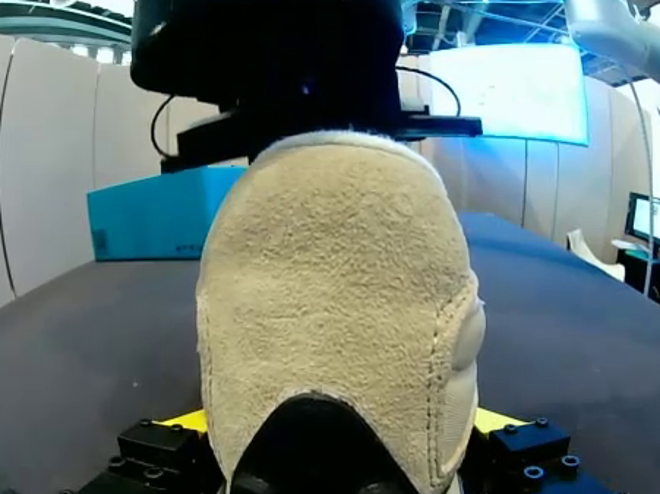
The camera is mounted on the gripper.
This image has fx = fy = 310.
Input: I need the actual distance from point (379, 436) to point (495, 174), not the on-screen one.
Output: 2.334 metres.
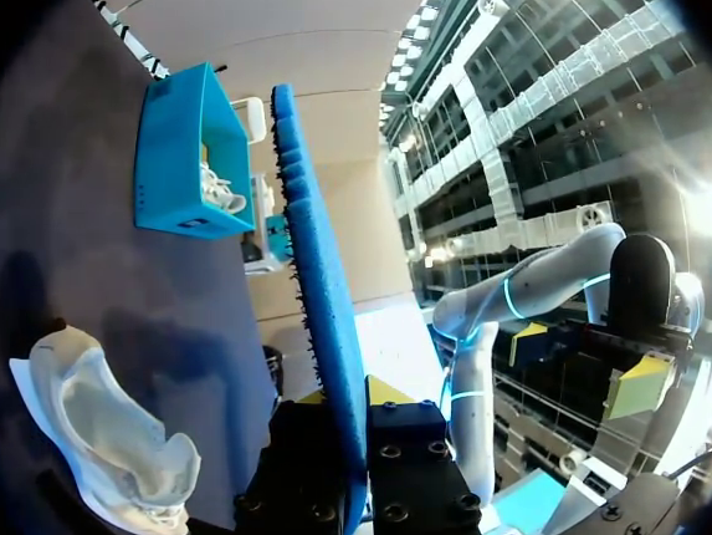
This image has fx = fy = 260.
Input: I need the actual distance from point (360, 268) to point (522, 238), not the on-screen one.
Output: 3.758 metres.
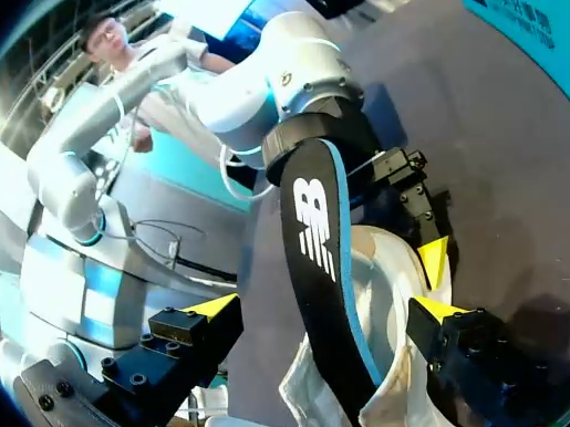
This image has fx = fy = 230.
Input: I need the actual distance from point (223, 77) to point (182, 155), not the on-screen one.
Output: 2.257 metres.
